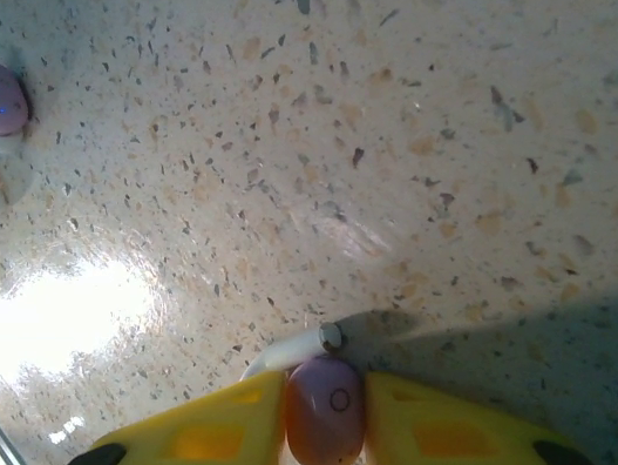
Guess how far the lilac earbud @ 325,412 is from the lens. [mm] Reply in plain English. The depth at the lilac earbud @ 325,412 is 88 mm.
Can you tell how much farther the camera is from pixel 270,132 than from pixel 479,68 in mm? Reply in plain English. The difference in camera distance, pixel 270,132 minus pixel 479,68, is 26 mm.
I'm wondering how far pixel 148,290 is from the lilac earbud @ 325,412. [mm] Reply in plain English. The distance separating the lilac earbud @ 325,412 and pixel 148,290 is roughly 69 mm.
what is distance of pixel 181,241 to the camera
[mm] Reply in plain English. Pixel 181,241 sits 118 mm from the camera.
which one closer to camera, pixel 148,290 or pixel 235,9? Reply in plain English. Of pixel 148,290 and pixel 235,9, the camera is closer to pixel 235,9.
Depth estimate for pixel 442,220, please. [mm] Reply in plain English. From the lens, pixel 442,220 is about 76 mm away.
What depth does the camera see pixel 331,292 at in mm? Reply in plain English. In this image, the depth of pixel 331,292 is roughly 94 mm.
